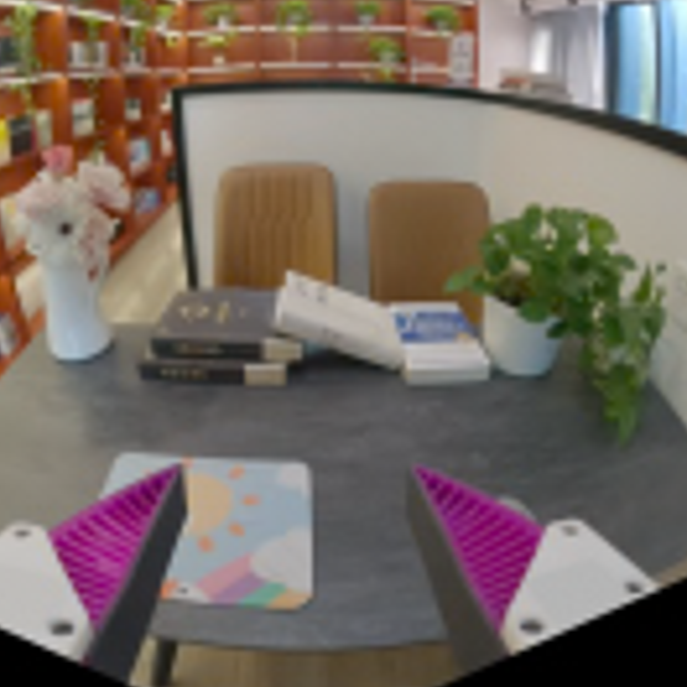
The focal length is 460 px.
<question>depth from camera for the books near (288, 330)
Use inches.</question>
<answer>26.9</answer>
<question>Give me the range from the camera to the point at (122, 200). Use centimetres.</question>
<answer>59.5</answer>
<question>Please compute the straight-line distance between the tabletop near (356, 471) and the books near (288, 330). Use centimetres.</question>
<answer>24.2</answer>
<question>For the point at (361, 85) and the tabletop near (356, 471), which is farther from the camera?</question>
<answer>point at (361, 85)</answer>
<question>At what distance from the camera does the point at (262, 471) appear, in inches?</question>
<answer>21.4</answer>
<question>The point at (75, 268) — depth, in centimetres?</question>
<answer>63.1</answer>
